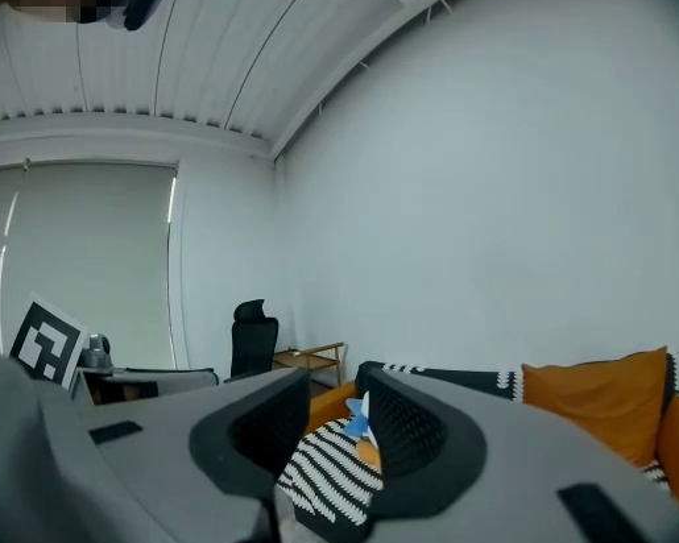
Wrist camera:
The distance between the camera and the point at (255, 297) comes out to 1.65 m.
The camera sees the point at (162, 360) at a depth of 1.18 m.
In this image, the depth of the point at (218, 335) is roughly 1.39 m.
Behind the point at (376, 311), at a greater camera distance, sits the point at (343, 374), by 0.20 m.
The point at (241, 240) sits 1.69 m from the camera.
